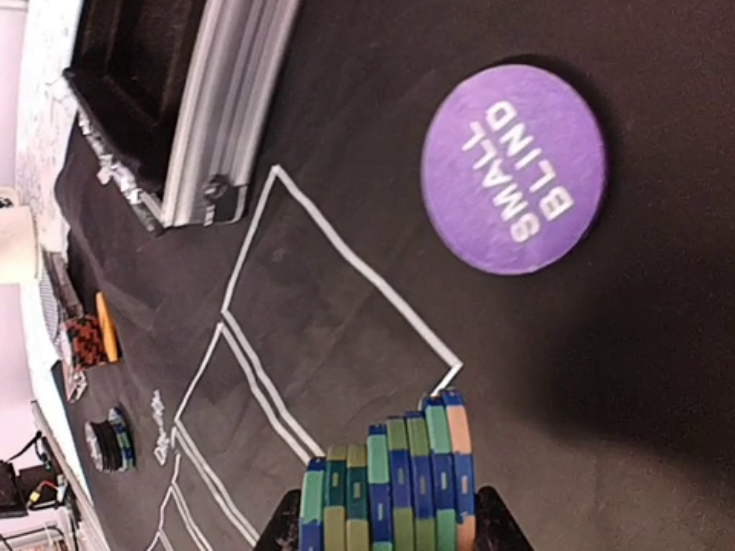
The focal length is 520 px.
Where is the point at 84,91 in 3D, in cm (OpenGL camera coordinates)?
(-15.2, 9.6, -23.9)

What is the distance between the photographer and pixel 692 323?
0.087 m

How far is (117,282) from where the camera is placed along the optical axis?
293mm

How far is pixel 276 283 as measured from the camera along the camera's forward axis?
182mm

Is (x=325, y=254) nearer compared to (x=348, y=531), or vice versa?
(x=348, y=531)

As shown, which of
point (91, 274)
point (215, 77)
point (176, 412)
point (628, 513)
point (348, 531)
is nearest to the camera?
point (348, 531)

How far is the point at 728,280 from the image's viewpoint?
81mm

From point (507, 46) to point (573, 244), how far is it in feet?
0.156

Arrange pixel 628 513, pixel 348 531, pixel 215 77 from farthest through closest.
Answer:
1. pixel 215 77
2. pixel 628 513
3. pixel 348 531

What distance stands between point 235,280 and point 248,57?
87 millimetres

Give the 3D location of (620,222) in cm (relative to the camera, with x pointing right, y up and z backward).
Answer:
(5.1, 1.0, -9.6)

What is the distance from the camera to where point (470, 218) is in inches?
4.66

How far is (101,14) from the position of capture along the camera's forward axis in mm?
258

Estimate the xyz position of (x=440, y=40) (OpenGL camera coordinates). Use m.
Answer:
(0.018, 0.059, -0.121)

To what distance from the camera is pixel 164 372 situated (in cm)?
26.2

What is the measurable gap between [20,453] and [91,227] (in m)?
0.819

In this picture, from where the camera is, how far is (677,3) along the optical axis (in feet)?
0.259

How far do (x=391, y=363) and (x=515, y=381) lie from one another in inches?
1.57

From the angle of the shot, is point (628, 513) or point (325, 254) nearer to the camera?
point (628, 513)

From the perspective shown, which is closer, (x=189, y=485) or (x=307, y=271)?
(x=307, y=271)

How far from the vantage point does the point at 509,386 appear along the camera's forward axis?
12.0cm

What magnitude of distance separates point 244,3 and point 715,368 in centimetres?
15.7

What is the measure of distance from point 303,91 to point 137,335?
0.633 ft
